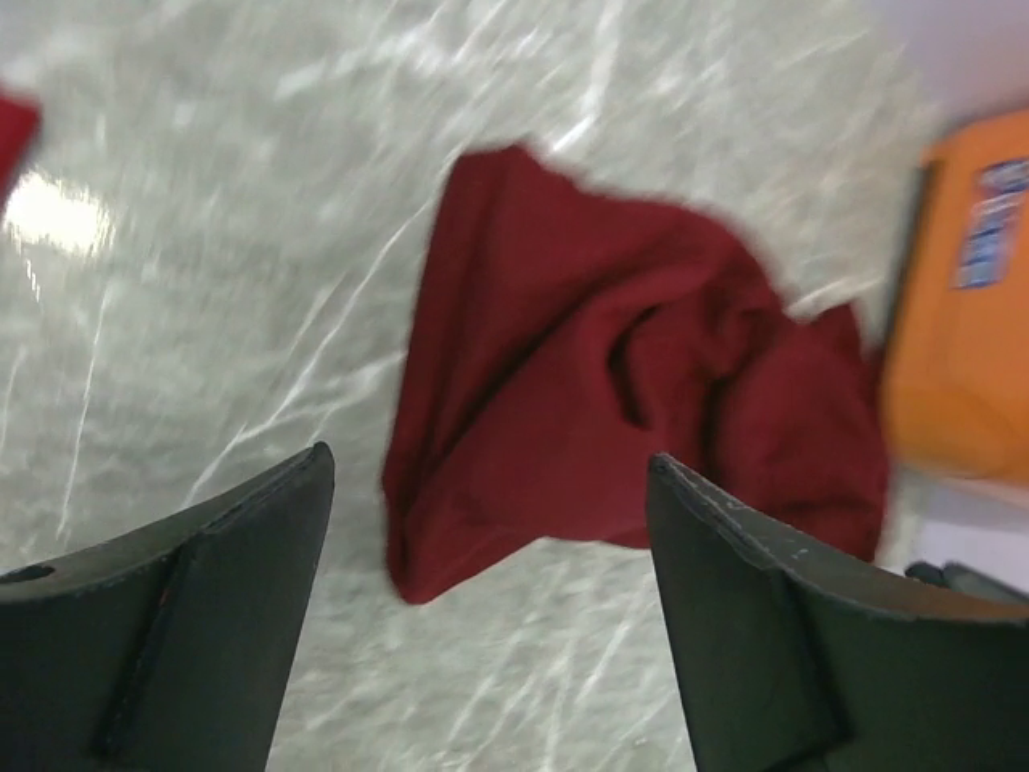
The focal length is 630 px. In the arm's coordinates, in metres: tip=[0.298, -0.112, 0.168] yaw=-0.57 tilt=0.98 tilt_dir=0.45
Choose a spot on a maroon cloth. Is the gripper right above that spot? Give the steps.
Maroon cloth: pixel (595, 333)
Spot straight below the gripper: (275, 399)
Offset right in the picture ≈ 0.153 m
Offset up in the picture ≈ 0.029 m
Picture right, in the arm's axes = (cos(yaw), sin(yaw)) = (cos(-0.57), sin(-0.57)) = (0.842, -0.540)
Picture up, in the arm's axes = (-sin(yaw), cos(yaw)) = (0.540, 0.842)
Move = offset right · picture right + offset up · picture up = 0.153 · (0.842, -0.540) + 0.029 · (0.540, 0.842) = (0.144, -0.058) m
Goal = tip + move = (0.298, -0.112) + (0.144, -0.058) = (0.442, -0.170) m
Length of the move = √(0.144² + (-0.058)²) = 0.155 m
Lined up (within 0.02 m)? 0.155 ≥ 0.02, so no
